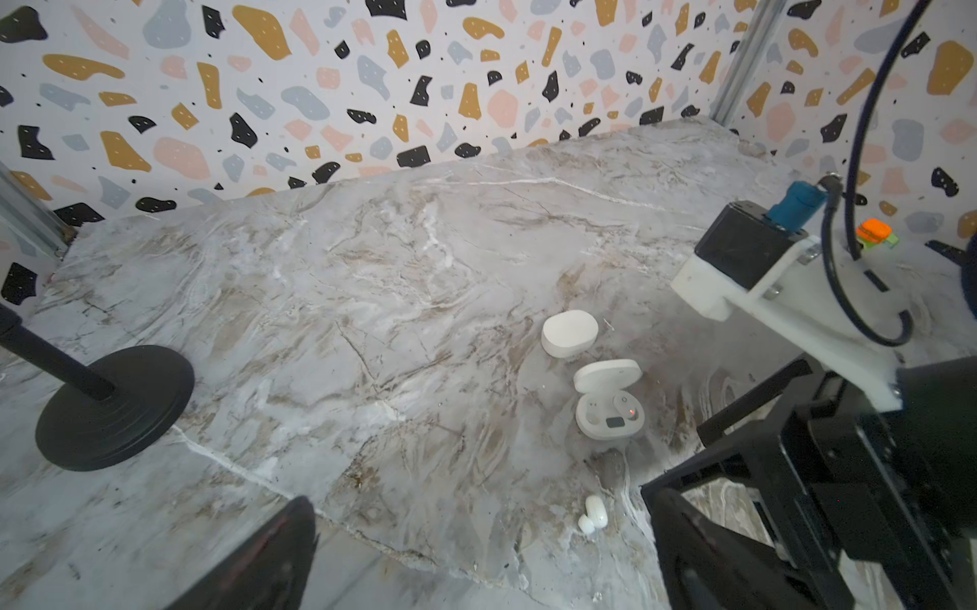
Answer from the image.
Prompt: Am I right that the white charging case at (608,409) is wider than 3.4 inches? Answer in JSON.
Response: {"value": false}

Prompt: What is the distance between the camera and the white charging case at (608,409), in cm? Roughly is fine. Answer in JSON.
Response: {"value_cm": 31}

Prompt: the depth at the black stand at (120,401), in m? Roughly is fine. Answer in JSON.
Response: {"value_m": 0.31}

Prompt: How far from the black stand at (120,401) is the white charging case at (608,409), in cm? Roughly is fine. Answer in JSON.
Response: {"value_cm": 44}

